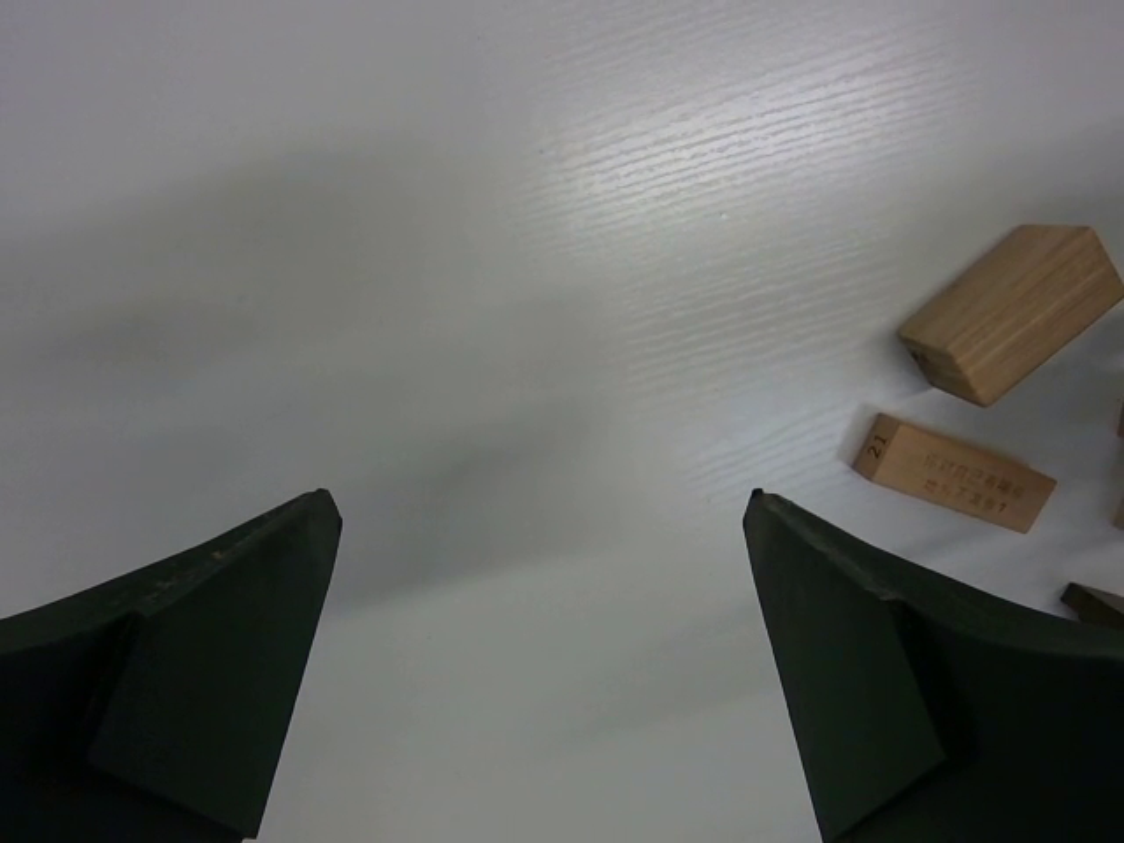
> Let me know the depth of the printed tan brick. [cm] A rough figure will do.
Roughly 26 centimetres from the viewpoint.
> What width must the gripper clear to close on the printed tan brick? [cm] A rough figure will do.
Looks like 3 centimetres.
> How far does the tan block located at x=1008, y=313 sit from the printed tan brick located at x=952, y=476? [cm] A rough figure will do.
About 7 centimetres apart.
